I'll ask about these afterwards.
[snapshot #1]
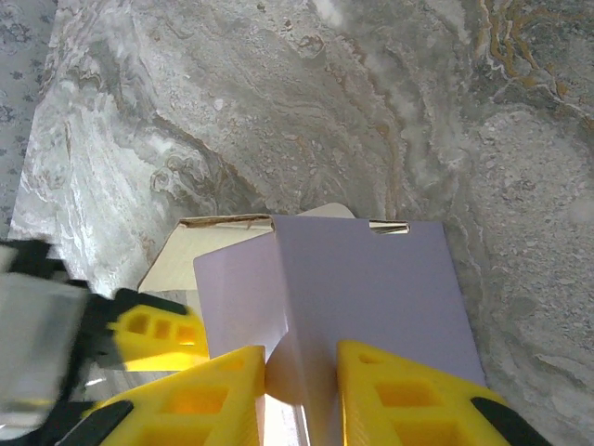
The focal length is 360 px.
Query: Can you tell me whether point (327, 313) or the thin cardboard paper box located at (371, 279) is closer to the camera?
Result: Looks like point (327, 313).
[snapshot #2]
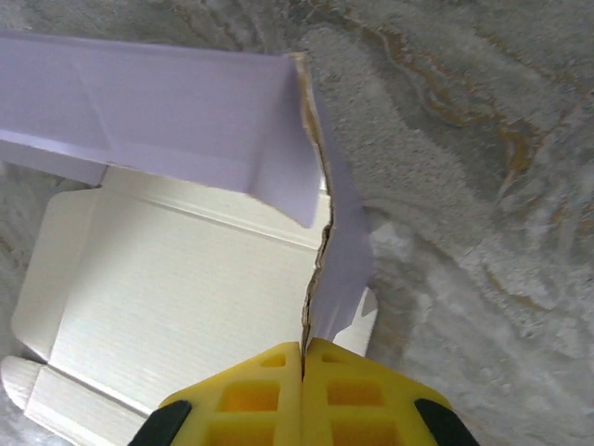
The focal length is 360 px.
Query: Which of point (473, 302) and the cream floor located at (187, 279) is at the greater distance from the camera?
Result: Looks like the cream floor located at (187, 279).
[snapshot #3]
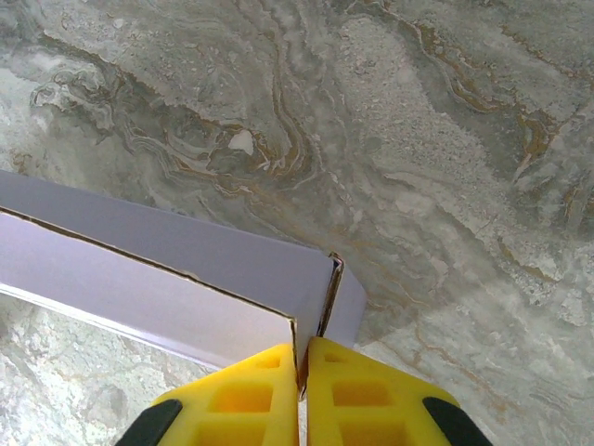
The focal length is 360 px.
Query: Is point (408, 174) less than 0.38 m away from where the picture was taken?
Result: yes
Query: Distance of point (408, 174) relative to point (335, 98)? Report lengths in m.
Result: Around 0.078 m.
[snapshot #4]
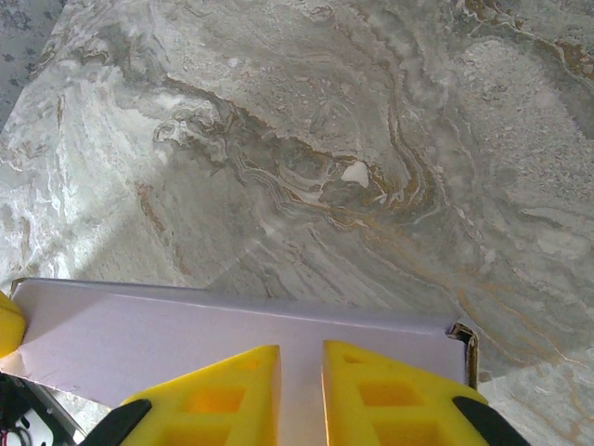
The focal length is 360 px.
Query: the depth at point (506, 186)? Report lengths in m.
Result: Roughly 0.225 m from the viewpoint.
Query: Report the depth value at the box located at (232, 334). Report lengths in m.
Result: Close to 0.115 m.
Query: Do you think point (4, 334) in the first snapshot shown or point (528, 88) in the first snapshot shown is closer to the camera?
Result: I'd say point (4, 334) in the first snapshot shown.
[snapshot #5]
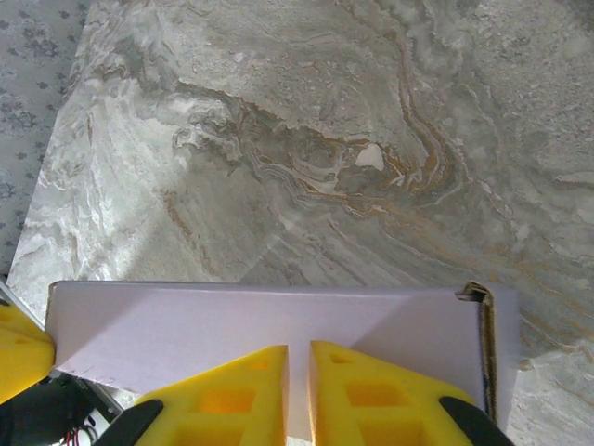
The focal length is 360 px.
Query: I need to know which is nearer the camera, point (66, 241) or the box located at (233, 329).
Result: The closer one is the box located at (233, 329).
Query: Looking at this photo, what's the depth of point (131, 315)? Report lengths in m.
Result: Looks like 0.146 m.
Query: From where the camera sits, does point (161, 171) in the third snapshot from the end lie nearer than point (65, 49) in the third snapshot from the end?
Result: yes
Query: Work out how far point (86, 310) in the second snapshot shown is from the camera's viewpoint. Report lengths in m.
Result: Roughly 0.271 m from the viewpoint.
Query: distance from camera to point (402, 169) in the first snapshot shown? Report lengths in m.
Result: It's roughly 0.220 m from the lens.
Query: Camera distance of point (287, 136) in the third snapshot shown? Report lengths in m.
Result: Roughly 0.268 m from the viewpoint.
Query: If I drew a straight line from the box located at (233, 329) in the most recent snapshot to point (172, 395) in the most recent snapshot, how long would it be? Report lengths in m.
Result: Approximately 0.049 m.
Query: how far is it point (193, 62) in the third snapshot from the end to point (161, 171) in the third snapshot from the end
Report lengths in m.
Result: Approximately 0.096 m.
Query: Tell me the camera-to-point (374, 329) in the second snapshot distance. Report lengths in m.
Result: 0.217 m.
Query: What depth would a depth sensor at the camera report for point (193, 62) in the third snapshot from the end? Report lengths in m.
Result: It's 0.301 m away.
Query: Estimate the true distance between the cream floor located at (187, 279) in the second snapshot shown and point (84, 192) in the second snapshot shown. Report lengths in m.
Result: About 0.115 m apart.
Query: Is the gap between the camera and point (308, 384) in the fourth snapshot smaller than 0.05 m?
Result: no
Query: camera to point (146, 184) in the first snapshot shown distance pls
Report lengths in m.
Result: Looks like 0.359 m.
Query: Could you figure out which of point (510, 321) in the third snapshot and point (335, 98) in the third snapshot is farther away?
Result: Probably point (335, 98) in the third snapshot.
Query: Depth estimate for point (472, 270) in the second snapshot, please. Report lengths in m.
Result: 0.206 m from the camera.
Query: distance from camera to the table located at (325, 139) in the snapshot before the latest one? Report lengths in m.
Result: I'd estimate 0.287 m.
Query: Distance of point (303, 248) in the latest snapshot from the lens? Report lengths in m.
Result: 0.272 m, roughly.
